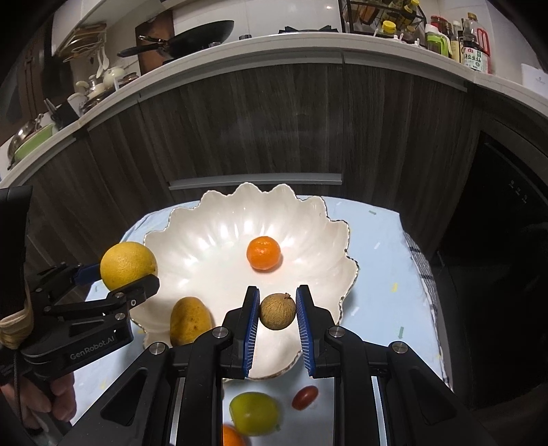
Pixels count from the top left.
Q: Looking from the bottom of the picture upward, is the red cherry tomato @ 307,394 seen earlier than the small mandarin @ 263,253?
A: Yes.
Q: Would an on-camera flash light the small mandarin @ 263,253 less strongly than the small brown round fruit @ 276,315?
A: Yes.
